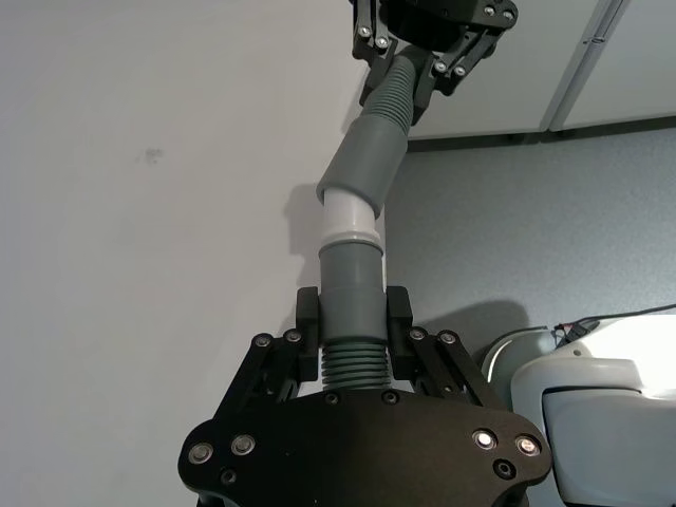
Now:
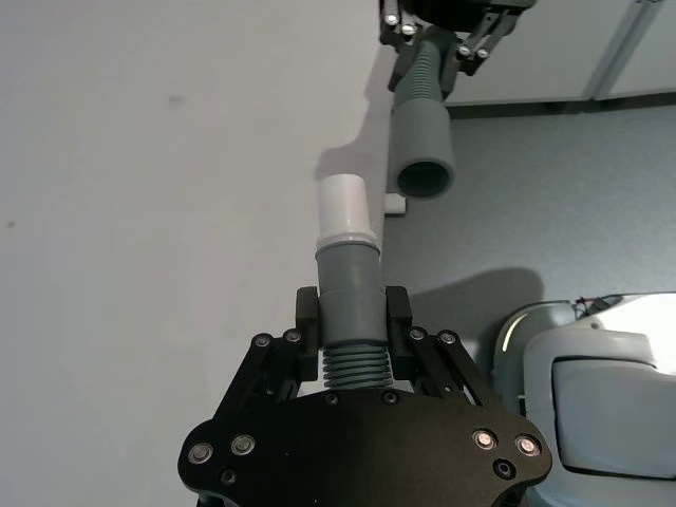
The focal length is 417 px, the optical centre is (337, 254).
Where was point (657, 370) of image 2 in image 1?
[644, 395]
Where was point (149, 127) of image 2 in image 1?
[124, 183]
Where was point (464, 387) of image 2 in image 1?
on the gripper
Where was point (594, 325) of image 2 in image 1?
[576, 353]
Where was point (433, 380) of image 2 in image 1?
on the gripper
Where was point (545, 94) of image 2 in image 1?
[505, 126]
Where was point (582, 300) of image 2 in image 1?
[560, 326]
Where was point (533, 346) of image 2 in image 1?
[521, 378]
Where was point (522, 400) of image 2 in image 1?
hidden
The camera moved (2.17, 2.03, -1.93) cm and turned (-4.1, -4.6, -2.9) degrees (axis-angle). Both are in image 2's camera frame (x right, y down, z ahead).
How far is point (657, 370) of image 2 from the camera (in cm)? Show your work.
In image 1: (644, 395)
Lens distortion: small
Corrected for the turn = (644, 395) rotated by (4.1, 4.6, 2.9) degrees = (683, 387)
Shift in x = 683 − 657 = 26 px
Pixels from centre = 683 − 337 = 346 px
Depth = (focal length × move right − pixels from centre × move ahead) / shift = (417 × 2.17 − 346 × (-1.93)) / 26 = (904.89 − (-667.78)) / 26 = 1572.67 / 26 = 60.5 cm
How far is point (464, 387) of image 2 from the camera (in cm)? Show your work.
In image 1: it moves with the camera, so can't triangulate
Depth by eye ≈ 14.1 cm
